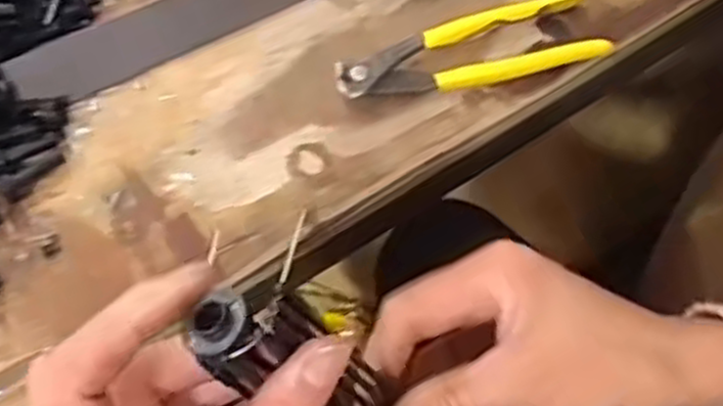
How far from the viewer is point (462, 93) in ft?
1.581

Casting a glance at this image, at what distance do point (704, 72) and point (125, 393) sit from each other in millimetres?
822

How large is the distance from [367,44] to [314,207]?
0.114m

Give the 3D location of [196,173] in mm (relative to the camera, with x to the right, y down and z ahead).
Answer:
(-95, -19, 485)

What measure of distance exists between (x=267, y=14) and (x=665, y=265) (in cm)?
54.9

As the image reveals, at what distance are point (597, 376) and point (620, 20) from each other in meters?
0.260

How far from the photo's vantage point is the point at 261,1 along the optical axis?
21.37 inches

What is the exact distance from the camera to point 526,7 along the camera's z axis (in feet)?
1.611

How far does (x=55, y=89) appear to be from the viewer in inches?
20.32

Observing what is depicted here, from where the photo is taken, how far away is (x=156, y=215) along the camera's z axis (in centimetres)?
47.6

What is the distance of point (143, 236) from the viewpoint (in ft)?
1.541

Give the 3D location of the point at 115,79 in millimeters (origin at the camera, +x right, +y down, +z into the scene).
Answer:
(-157, -82, 529)

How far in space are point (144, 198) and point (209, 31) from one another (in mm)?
130

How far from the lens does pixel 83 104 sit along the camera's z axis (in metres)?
0.515

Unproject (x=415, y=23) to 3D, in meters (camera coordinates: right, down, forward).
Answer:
(0.036, -0.118, 0.511)

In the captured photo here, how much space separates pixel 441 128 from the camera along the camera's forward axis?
47.5cm

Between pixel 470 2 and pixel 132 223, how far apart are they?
0.815 ft

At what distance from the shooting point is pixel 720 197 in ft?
2.186
